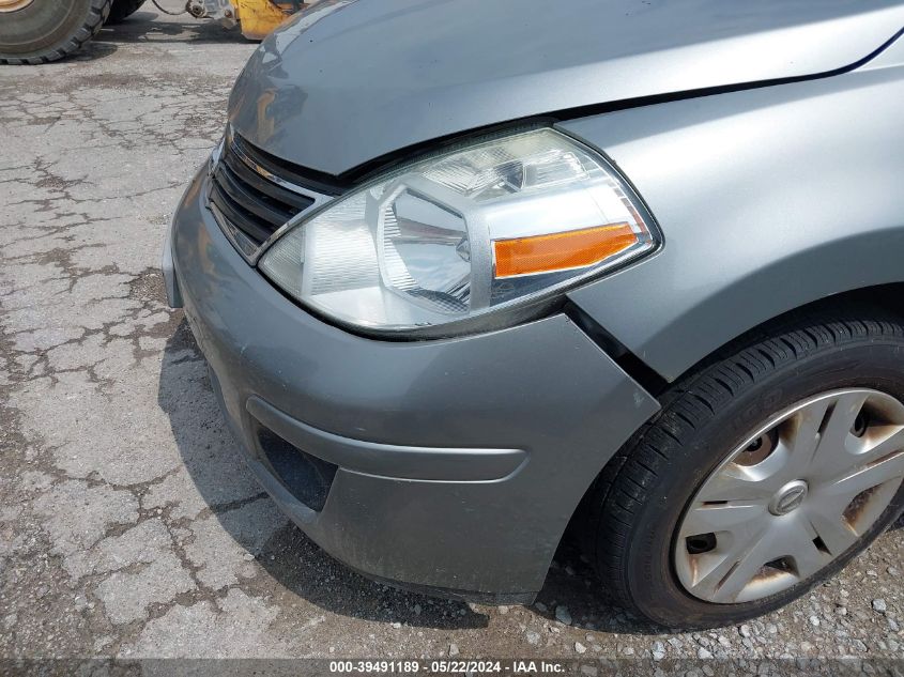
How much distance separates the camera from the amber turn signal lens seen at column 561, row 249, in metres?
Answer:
~1.555 metres
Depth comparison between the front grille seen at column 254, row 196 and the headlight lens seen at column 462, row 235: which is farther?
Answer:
the front grille
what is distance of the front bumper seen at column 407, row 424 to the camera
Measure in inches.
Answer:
~62.6 inches
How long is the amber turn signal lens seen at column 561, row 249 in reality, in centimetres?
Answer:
~20.6 centimetres
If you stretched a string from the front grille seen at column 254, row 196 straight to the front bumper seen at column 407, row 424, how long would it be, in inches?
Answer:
~22.3 inches
